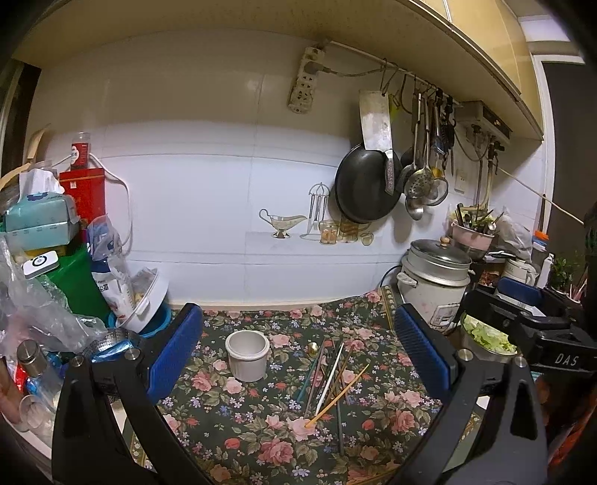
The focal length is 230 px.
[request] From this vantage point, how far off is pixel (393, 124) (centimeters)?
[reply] 61 centimeters
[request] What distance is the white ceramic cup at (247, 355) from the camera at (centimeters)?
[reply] 40 centimeters
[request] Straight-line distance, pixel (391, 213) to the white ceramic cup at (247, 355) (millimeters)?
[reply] 612 millimeters
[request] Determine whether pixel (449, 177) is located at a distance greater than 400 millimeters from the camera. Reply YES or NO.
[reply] YES
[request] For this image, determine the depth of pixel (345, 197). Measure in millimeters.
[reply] 594 millimeters
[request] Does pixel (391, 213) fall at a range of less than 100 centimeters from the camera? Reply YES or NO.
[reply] YES
